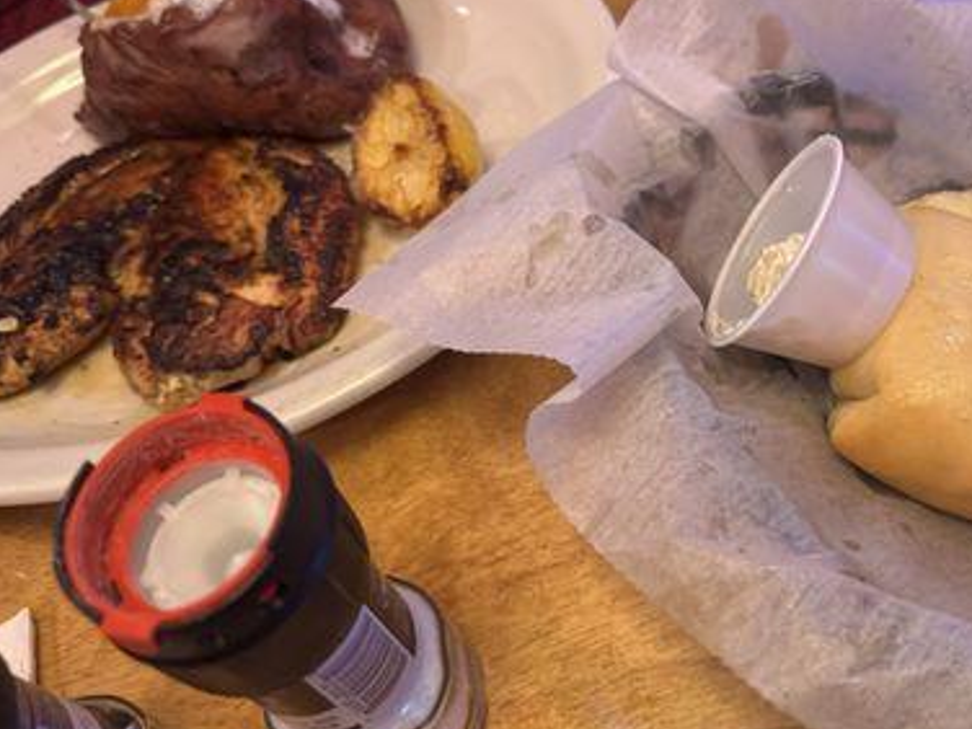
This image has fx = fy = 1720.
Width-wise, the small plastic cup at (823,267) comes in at 5.2 cm.
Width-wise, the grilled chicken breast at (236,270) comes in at 6.9 cm.
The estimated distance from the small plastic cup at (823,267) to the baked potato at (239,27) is 24.4 cm.
